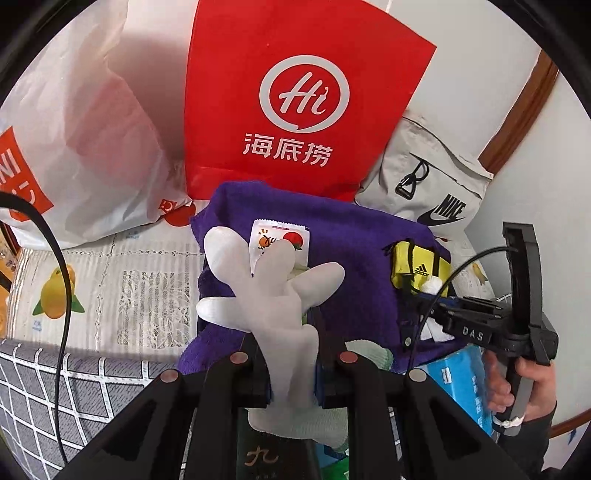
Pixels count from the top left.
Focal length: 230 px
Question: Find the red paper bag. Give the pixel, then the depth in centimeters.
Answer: column 296, row 111, 18.6 centimetres

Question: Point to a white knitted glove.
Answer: column 273, row 295

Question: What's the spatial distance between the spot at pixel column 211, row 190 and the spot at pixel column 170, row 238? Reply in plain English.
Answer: The real-world distance between the spot at pixel column 211, row 190 and the spot at pixel column 170, row 238 is approximately 8.0 centimetres.

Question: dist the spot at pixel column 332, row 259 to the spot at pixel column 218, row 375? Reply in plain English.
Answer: The spot at pixel column 332, row 259 and the spot at pixel column 218, row 375 sit about 22.3 centimetres from each other.

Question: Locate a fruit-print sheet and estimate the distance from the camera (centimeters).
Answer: column 111, row 288, 17.6 centimetres

